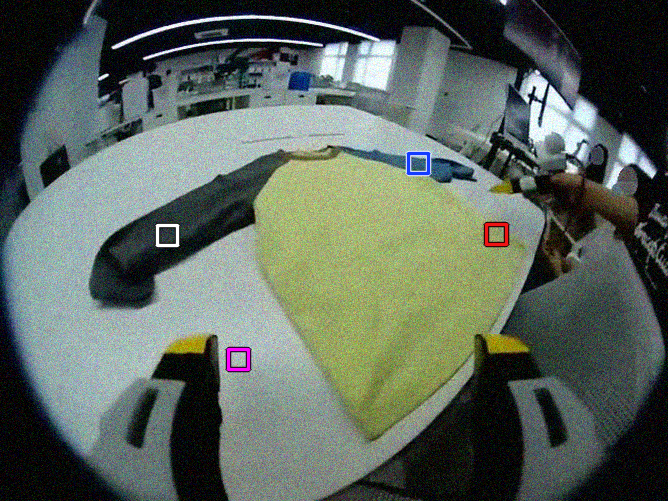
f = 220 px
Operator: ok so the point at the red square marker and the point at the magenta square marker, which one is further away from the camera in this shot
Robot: Farther: the point at the red square marker
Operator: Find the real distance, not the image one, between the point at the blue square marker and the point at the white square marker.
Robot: Around 49.9 centimeters, point to point.
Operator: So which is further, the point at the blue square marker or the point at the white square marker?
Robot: My answer is the point at the blue square marker.
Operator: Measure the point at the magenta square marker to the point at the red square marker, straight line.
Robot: It comes to 39.3 centimeters.
